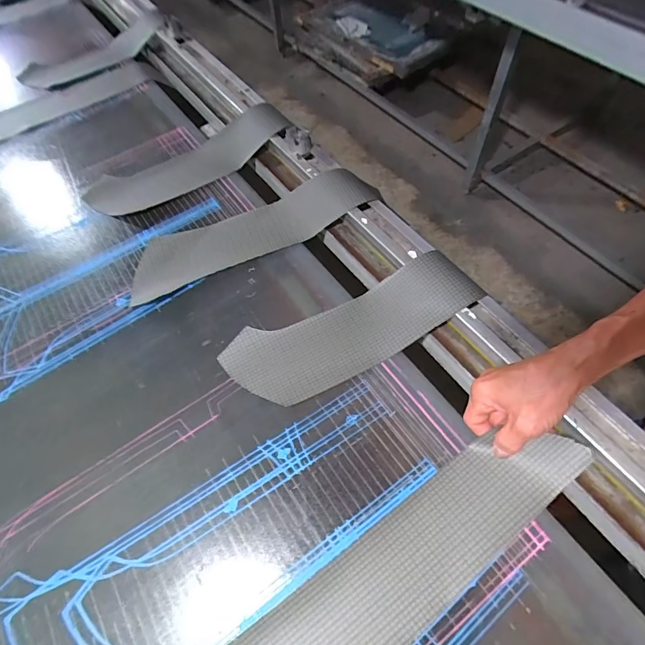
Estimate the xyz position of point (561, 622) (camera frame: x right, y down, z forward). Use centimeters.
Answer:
(20.5, 25.7, 33.3)

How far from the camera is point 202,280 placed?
526 mm

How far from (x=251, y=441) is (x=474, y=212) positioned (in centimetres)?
129.6

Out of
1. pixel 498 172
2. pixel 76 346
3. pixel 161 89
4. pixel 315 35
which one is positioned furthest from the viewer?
pixel 315 35

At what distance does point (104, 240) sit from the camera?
582 mm

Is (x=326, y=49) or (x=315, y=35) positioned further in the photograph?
(x=315, y=35)

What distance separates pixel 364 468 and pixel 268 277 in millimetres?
274

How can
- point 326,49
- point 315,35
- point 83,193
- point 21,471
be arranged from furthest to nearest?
point 315,35, point 326,49, point 83,193, point 21,471

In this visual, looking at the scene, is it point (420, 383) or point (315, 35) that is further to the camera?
point (315, 35)

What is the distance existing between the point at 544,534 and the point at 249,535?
279 mm

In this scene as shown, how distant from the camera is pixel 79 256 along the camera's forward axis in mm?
570

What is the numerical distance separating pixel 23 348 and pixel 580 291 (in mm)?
1421

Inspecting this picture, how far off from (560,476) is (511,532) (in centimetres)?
6.8

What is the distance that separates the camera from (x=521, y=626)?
0.331 m

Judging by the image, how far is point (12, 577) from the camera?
36.4 cm

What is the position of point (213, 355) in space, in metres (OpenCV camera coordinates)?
(-0.132, 0.041, 0.472)

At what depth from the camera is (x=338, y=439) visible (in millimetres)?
416

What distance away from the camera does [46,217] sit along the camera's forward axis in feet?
2.009

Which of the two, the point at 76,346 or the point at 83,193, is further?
the point at 83,193

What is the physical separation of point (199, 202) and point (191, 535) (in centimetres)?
46.1

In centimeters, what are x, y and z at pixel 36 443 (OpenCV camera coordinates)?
(-31.4, 13.3, 42.7)

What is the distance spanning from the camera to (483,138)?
50.74 inches

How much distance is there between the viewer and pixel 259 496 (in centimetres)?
39.2
